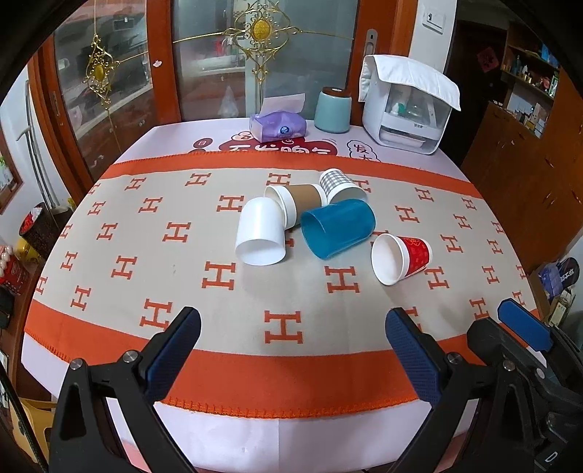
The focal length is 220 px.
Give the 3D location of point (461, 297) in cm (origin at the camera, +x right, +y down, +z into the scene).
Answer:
(29.3, 8.7, 29.3)

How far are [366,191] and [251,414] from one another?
1.439ft

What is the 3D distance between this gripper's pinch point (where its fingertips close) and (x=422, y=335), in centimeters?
7.7

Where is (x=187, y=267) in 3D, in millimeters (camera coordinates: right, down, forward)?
(-150, 30, 302)

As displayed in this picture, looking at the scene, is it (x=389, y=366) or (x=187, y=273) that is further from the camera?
(x=187, y=273)

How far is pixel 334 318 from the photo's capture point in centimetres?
27.2

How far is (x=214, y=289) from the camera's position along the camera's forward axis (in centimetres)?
28.5

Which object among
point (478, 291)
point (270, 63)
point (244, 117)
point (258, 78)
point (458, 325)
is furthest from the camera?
point (244, 117)

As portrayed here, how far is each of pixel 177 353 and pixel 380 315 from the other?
0.26 metres

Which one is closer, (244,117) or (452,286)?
(452,286)

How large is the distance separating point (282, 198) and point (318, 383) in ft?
0.80

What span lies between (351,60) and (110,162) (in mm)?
1380

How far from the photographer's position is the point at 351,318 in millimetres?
272

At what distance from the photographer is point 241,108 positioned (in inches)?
26.61

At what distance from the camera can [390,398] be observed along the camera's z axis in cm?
20.5

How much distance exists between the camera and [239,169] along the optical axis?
0.46m

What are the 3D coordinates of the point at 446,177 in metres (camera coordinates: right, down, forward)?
(0.474, -0.212, 0.534)

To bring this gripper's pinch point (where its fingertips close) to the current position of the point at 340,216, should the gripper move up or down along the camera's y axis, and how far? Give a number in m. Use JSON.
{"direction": "up", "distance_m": 0.076}

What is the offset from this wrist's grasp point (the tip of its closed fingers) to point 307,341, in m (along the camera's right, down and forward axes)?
(0.021, 0.078, 0.122)

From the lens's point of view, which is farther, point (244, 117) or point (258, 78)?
point (244, 117)

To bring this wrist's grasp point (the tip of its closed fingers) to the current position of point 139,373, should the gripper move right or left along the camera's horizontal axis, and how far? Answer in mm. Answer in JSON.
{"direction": "left", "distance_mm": 54}

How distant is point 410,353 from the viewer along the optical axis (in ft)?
0.26

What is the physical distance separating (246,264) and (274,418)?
0.681 ft

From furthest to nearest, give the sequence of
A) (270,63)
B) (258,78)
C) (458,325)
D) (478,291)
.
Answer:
(258,78), (270,63), (478,291), (458,325)

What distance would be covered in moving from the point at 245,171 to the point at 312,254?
247 millimetres

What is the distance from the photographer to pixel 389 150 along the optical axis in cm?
58.6

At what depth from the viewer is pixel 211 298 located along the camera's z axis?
0.28 metres
